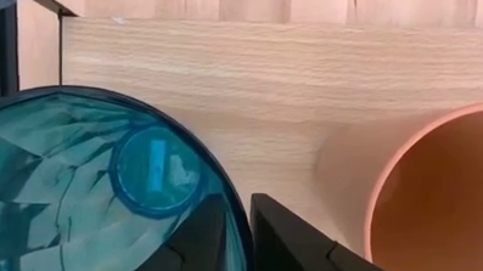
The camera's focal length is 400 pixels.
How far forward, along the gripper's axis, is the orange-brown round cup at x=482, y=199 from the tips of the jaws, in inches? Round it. 3 in
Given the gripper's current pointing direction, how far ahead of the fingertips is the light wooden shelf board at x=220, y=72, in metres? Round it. 0.15 m
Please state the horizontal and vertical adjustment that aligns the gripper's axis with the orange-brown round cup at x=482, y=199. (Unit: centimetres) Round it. right: 12 cm / down: 3 cm
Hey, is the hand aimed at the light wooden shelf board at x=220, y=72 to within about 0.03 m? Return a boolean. true
